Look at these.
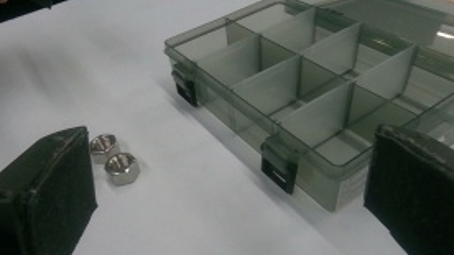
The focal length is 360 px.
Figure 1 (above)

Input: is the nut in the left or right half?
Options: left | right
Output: left
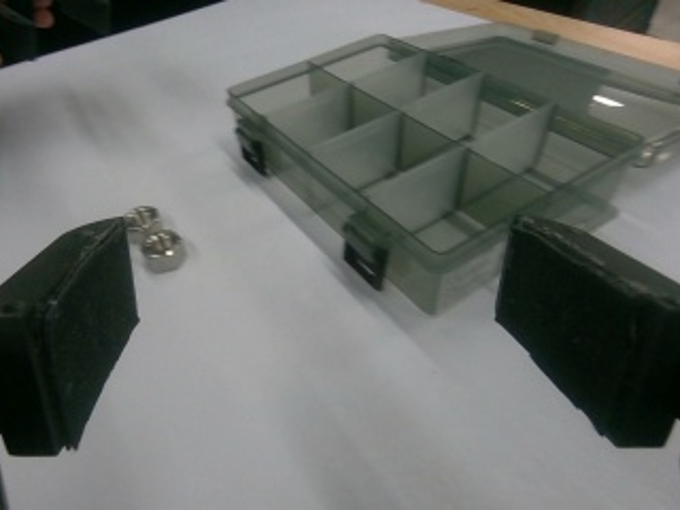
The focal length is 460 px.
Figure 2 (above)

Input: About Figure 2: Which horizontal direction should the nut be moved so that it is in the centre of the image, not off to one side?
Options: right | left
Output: right
